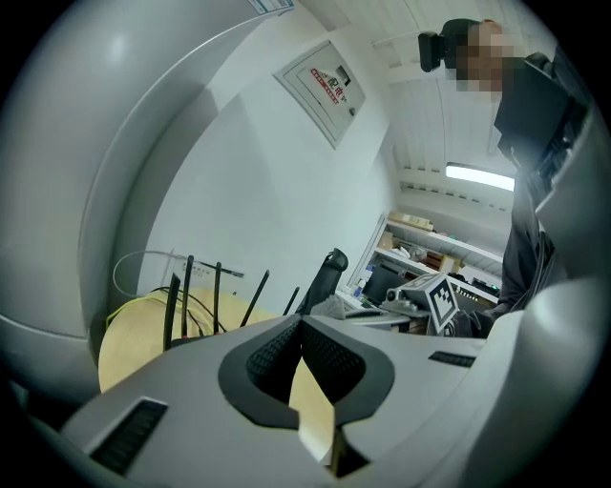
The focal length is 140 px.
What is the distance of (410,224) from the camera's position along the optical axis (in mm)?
1652

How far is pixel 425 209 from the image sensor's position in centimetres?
212.3

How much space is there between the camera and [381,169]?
63.63 inches

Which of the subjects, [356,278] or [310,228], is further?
[356,278]

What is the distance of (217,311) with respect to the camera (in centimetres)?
28.2

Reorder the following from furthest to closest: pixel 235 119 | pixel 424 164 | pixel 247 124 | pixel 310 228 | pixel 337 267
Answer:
pixel 424 164 > pixel 337 267 > pixel 310 228 > pixel 247 124 > pixel 235 119

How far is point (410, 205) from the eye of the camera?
229.0 centimetres

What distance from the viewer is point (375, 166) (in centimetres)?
149.0

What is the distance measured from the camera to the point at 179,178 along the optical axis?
355mm

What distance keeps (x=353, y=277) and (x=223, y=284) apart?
5.809 feet

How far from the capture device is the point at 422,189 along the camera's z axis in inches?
87.29

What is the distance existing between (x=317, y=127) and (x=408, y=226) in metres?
1.773

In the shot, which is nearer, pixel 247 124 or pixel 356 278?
pixel 247 124

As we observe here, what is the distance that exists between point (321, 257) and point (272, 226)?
45.2 centimetres

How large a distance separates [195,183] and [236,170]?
0.502 ft

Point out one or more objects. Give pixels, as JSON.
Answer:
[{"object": "antennas", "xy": [172, 307]}]

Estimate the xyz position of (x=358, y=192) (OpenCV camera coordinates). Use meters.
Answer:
(0.405, -0.387, 1.016)

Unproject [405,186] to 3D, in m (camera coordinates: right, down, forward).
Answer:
(1.994, -1.132, 2.414)
